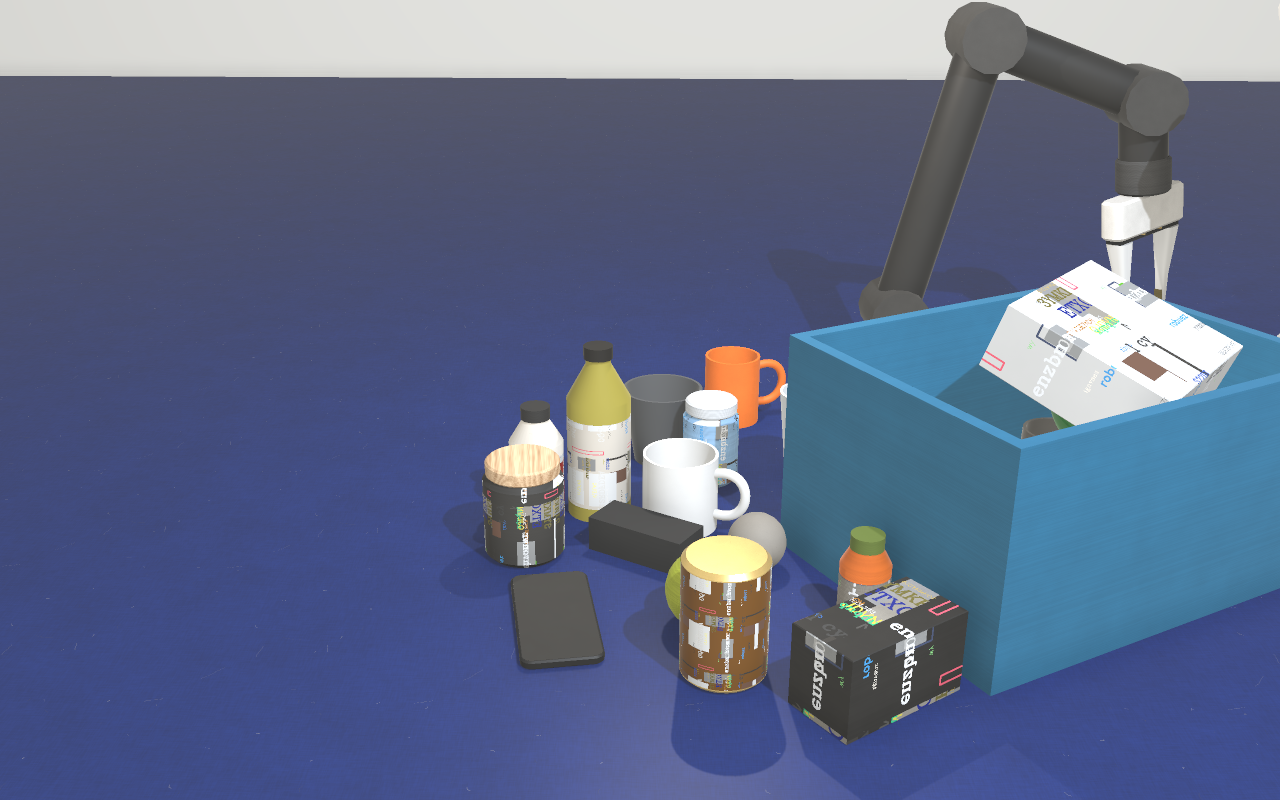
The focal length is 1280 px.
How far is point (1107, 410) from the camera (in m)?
1.09
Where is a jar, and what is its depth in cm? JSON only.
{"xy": [714, 425], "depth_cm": 136.3}
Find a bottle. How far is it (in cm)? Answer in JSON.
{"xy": [598, 434], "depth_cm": 128.2}
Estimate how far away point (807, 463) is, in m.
1.21
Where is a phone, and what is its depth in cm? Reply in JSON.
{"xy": [556, 620], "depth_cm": 112.8}
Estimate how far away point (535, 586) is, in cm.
118.2
